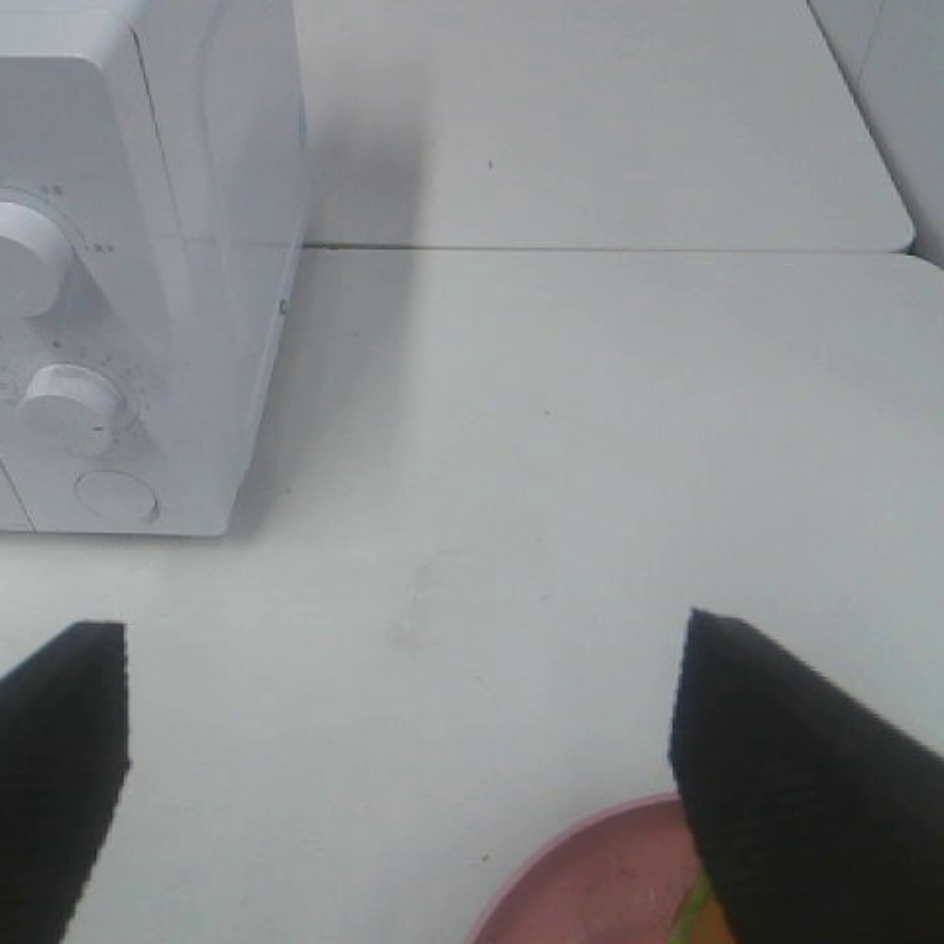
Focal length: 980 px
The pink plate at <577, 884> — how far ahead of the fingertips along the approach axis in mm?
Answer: 172
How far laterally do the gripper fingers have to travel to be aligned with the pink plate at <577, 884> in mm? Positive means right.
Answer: 67
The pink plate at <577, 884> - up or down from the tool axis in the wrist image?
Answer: down
